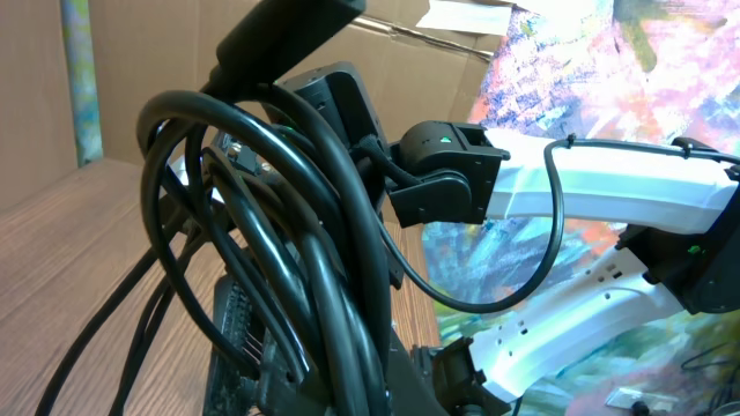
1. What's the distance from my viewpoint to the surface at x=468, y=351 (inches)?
16.5 in from the camera.
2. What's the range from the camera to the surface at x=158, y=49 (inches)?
It's 30.2 in away.
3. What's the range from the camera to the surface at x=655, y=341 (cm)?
Roughly 118.6 cm.
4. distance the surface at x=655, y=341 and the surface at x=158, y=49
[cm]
approx 159.5 cm
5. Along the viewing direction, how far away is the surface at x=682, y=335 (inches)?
Around 45.9 in.
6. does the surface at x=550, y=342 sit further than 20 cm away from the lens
Yes.
